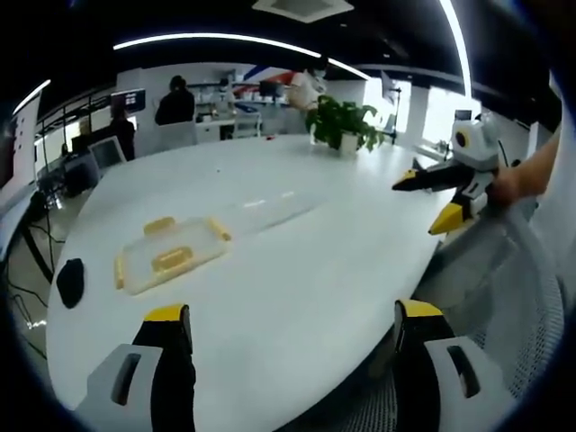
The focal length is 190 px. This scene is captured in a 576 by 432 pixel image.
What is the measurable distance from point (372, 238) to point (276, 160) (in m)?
0.492

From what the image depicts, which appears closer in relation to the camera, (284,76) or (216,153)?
(216,153)

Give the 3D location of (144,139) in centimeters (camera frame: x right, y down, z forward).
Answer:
(-91.5, -47.1, 84.0)

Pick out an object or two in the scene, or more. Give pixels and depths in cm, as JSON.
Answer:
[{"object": "smooth white oval table", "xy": [297, 270], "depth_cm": 24.9}]

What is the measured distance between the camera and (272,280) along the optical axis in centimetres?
23.1

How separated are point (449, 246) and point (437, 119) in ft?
17.746

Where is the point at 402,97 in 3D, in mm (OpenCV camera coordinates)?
(3101, -3364, 3978)

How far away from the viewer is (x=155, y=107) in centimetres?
306.8

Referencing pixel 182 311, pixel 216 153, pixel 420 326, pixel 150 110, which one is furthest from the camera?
pixel 150 110

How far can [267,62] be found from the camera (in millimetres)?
3915

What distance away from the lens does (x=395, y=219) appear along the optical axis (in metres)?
0.387

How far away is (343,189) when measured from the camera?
503 mm

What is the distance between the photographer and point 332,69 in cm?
488.6

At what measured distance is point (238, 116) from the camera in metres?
2.750

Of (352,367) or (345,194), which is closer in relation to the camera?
(352,367)

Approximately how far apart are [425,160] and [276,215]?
1349 millimetres

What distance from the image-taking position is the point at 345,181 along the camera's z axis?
55.8 centimetres

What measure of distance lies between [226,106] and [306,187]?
410.7 cm
